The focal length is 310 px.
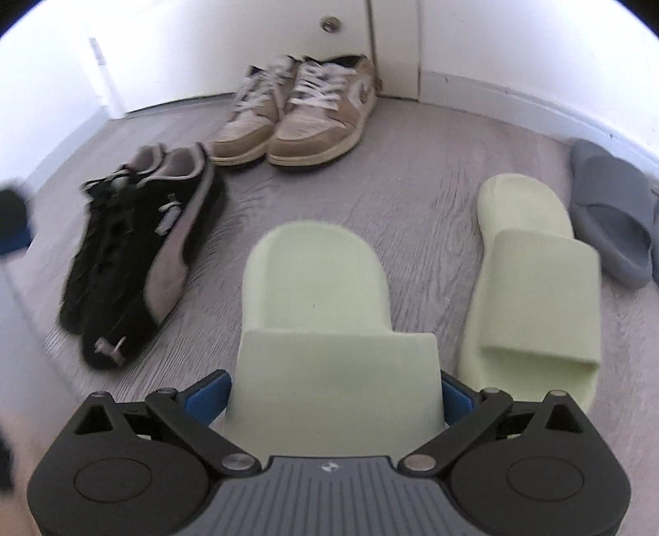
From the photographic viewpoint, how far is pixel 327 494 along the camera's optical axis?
0.155ft

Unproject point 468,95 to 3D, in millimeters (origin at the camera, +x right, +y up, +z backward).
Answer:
(206, 300, -372)

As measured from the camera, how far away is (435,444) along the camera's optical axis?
0.202 ft

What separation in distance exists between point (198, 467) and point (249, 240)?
0.258 metres

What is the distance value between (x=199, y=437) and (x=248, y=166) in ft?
1.173

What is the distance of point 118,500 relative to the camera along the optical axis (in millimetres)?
36

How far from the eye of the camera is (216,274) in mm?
271

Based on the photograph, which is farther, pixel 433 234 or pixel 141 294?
pixel 433 234

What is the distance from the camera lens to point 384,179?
0.322m

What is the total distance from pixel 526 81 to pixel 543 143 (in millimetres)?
99

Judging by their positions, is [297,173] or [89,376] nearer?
[89,376]

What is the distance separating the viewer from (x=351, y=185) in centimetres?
32.0

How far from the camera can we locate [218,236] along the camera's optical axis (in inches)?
11.70

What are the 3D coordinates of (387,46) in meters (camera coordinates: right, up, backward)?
(0.080, 0.370, -0.354)

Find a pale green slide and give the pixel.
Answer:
(317,289)

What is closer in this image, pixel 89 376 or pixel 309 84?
pixel 89 376

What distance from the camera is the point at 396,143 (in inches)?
14.10

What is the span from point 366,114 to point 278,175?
0.141m
